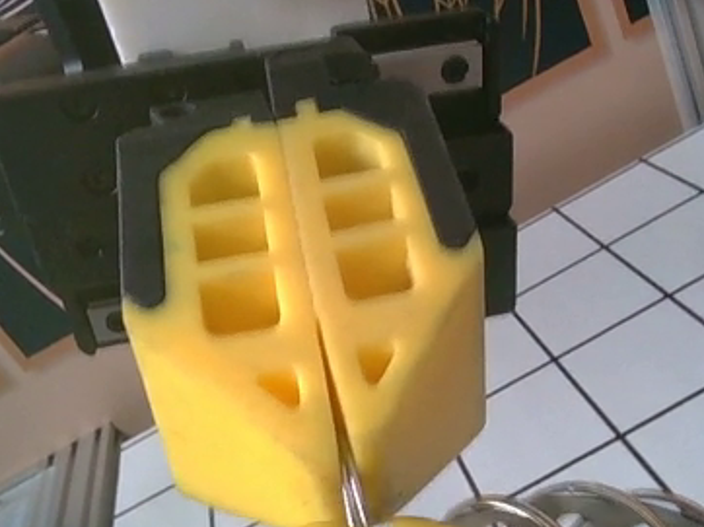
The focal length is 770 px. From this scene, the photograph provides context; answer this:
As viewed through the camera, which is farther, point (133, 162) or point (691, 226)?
point (691, 226)

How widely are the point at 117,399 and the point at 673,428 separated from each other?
56.5 centimetres

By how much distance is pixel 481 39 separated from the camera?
0.529 feet

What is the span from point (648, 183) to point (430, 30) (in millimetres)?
626

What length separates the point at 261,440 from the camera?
0.312 ft

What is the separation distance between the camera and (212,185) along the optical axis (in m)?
0.123

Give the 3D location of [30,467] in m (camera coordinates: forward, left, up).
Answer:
(0.820, 0.347, -0.220)

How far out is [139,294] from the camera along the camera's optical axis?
10.6 centimetres

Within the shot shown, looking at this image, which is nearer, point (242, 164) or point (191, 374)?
point (191, 374)

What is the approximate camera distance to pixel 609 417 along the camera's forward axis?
0.516 meters

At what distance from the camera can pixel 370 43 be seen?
0.511 feet

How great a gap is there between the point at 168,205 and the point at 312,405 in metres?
0.041

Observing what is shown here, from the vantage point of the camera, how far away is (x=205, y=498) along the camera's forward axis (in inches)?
4.47

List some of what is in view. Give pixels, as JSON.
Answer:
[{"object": "keyring", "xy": [358, 487]}]

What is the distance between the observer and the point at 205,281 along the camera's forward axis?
10.7cm

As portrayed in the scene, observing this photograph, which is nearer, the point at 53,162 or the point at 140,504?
the point at 53,162

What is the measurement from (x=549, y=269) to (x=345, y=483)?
62.0cm

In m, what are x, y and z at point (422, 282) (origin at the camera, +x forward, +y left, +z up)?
(0.105, -0.010, -0.003)
